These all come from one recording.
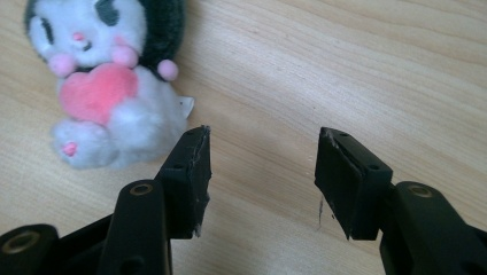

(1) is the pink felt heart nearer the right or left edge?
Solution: left
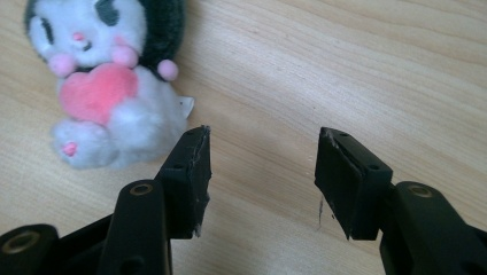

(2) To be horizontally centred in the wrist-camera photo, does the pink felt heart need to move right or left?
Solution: right
